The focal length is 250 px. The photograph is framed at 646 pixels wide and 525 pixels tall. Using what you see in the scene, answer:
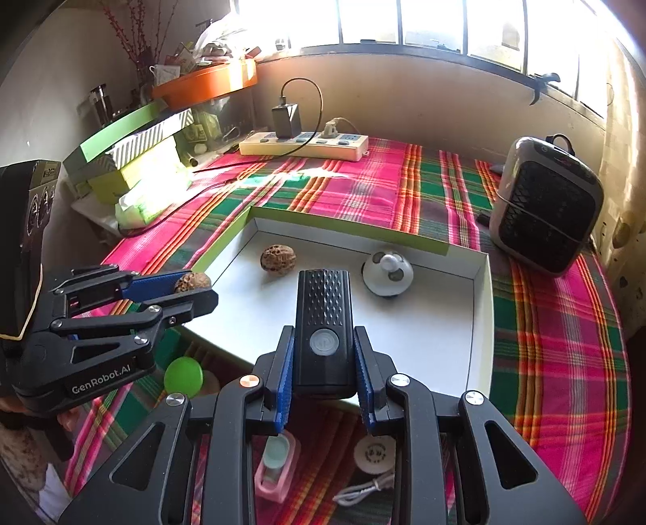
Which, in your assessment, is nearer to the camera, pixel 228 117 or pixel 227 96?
pixel 227 96

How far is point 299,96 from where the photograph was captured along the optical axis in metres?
0.511

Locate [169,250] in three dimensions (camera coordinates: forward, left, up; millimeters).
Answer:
(277, 194, 27)

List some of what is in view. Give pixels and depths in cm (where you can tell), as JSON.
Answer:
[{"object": "white cable", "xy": [363, 489]}, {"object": "black flashlight", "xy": [323, 323], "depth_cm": 11.1}, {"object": "white disc", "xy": [374, 452], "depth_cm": 11.3}]

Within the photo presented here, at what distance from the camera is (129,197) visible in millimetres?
293

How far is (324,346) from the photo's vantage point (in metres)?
0.105

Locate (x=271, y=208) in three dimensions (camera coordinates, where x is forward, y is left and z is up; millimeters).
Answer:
(245, 51, 63)

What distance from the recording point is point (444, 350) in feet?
0.545

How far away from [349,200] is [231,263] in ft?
0.536

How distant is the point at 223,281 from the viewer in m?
0.230

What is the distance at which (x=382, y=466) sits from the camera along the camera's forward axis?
107mm

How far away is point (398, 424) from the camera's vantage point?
65mm

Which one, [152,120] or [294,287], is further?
[152,120]

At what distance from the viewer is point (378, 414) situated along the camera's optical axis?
6.7cm

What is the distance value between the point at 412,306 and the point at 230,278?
17.0 cm

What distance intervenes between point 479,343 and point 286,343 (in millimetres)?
143

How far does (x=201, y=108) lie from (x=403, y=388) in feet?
2.095

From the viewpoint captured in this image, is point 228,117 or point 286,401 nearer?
point 286,401
